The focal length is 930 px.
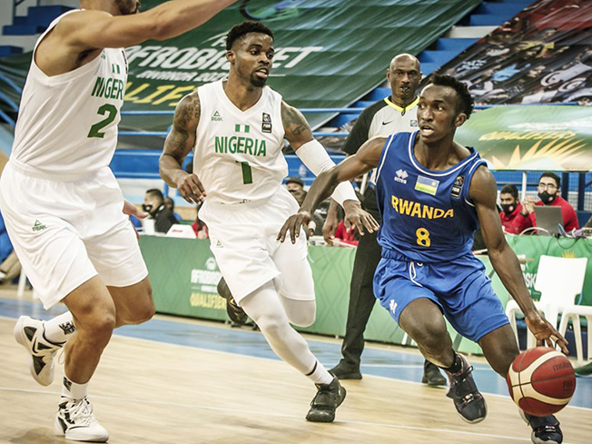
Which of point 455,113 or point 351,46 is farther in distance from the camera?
point 351,46

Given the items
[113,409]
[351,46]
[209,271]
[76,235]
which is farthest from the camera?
[351,46]

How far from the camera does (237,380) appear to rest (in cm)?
714

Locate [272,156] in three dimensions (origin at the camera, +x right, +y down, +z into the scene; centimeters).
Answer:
(-15, -41, 589)

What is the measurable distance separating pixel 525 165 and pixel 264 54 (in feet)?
22.0

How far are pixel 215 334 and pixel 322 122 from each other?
23.6 feet

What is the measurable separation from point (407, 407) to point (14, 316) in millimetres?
6791

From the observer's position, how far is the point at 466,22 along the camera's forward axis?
752 inches

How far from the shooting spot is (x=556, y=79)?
51.8ft

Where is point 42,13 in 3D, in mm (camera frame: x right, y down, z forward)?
(-6376, -5251, 23719)

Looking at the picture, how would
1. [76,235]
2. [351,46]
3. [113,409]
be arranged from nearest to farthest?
[76,235] → [113,409] → [351,46]

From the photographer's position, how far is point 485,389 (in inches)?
291

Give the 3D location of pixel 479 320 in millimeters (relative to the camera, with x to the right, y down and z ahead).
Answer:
(988, 532, 4988)

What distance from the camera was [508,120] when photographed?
12153 mm

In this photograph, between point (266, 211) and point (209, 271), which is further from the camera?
point (209, 271)

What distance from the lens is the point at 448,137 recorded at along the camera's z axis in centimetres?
517

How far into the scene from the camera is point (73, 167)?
4.70 m

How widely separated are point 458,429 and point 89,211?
244cm

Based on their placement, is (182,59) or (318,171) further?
(182,59)

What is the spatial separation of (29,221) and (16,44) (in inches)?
806

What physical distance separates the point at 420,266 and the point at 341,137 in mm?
10820

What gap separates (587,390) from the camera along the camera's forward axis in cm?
757

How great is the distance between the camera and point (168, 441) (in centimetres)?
463
